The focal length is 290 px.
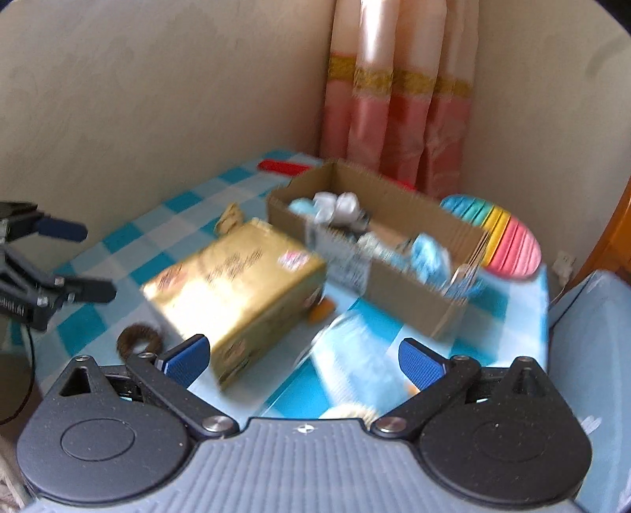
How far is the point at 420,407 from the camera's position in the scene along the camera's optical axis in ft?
0.206

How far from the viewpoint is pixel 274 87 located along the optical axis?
0.486 meters

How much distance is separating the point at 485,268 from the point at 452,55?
57.8 cm

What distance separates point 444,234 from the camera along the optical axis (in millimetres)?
333

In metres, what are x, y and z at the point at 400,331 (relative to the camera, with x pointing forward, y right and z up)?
(0.277, 0.092, -0.059)

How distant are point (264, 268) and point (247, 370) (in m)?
0.087

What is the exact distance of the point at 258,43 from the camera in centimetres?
39.3

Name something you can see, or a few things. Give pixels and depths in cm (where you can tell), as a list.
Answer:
- brown hair tie [138, 336]
- gold tissue pack [236, 283]: 22.5 cm
- rainbow pop mat [505, 237]: 40.0 cm
- crumpled yellow cloth [229, 216]: 35.3 cm
- light blue mask packet [355, 356]: 21.8 cm
- open cardboard box [394, 272]: 25.0 cm

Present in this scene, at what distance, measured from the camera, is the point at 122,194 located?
352mm

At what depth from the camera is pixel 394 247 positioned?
0.361m

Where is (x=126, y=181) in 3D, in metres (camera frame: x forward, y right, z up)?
(0.348, -0.258, 0.129)

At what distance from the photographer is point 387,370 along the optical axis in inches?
8.44

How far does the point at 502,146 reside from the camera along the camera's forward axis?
2.676ft

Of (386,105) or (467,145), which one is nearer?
(386,105)

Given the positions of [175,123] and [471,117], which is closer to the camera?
[175,123]

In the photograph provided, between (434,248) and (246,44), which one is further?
(246,44)

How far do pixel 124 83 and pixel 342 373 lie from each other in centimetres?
41.4

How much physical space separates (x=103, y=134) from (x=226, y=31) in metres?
0.246
